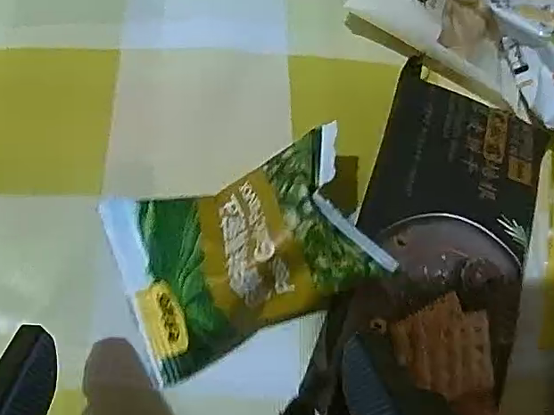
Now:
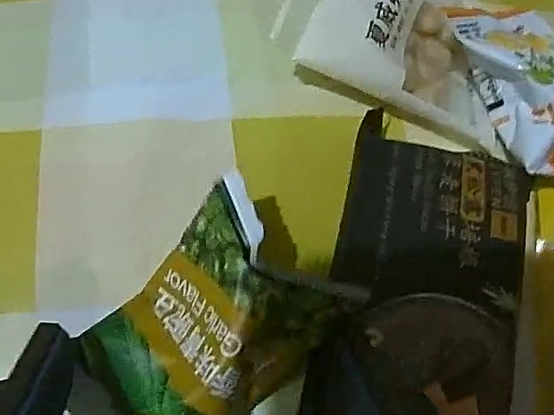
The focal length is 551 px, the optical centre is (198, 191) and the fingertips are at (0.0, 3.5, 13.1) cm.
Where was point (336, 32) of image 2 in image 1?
out of view
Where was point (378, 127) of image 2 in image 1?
[417, 73]
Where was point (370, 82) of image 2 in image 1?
[410, 34]
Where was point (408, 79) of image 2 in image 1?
[443, 35]
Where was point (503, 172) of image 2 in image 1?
[522, 127]
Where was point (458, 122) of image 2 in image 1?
[486, 78]
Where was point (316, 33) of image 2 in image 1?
out of view
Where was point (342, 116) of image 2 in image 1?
[385, 63]
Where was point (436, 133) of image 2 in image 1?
[467, 87]
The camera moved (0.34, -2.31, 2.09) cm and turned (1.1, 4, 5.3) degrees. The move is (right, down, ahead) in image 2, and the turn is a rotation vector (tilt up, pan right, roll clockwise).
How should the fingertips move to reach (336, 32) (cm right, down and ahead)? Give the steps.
In image 1: out of view, so can't triangulate
Estimated depth ≈ 15.4 cm
Right of the camera ≈ 4.1 cm
Down from the camera ≈ -4.7 cm
From the fingertips = (right, down, depth) - fingertips = (4.1, -4.7, 15.4) - (0.0, 3.5, 13.1) = (4.1, -8.2, 2.3) cm
Is that point where the fingertips would close? no
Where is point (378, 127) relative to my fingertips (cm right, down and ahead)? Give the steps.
In image 1: (417, 73)
Lens distortion: too large to triangulate
Estimated depth ≈ 15.2 cm
Right of the camera ≈ 5.2 cm
Down from the camera ≈ -1.8 cm
From the fingertips = (right, down, depth) - fingertips = (5.2, -1.8, 15.2) - (0.0, 3.5, 13.1) = (5.2, -5.3, 2.1) cm
Is that point where the fingertips would close? no
